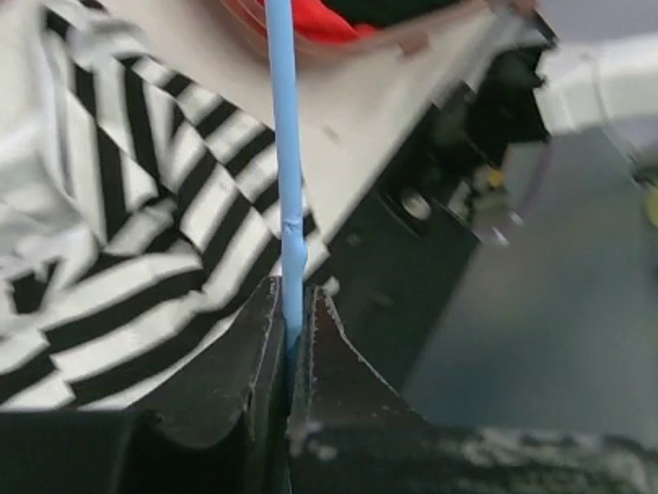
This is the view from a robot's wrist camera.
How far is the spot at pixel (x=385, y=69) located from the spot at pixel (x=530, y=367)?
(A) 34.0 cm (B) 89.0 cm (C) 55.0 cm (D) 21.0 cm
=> A
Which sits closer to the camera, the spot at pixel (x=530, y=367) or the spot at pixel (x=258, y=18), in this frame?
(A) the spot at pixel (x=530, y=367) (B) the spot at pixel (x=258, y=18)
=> B
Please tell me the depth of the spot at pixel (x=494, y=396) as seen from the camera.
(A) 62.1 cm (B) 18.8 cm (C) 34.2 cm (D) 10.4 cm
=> A
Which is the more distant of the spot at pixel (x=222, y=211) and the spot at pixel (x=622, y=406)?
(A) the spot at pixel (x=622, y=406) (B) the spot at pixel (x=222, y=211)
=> A
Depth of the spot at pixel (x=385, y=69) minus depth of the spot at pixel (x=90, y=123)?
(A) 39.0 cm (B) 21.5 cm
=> B
